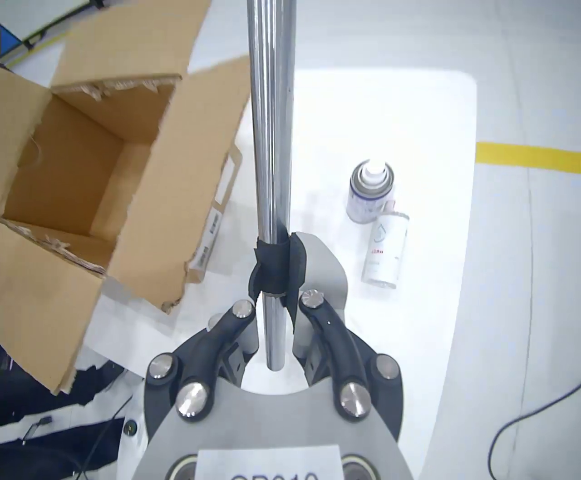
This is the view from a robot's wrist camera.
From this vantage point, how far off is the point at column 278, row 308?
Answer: The point at column 278, row 308 sits about 13.1 centimeters away.
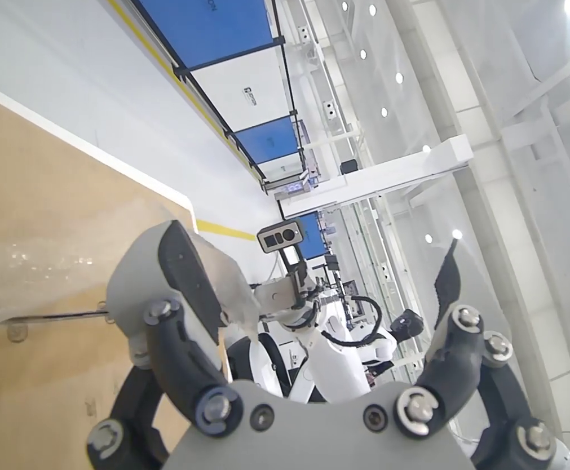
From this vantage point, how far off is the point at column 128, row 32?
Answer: The point at column 128, row 32 sits about 205.3 centimeters away.
